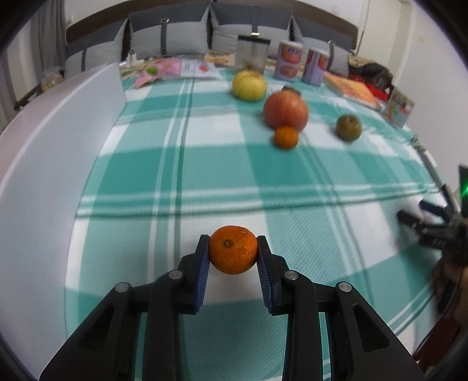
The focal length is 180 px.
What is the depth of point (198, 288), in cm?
7.1
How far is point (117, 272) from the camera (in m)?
0.121
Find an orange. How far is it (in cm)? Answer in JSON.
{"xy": [233, 250], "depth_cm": 10.0}
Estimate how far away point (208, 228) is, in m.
0.155
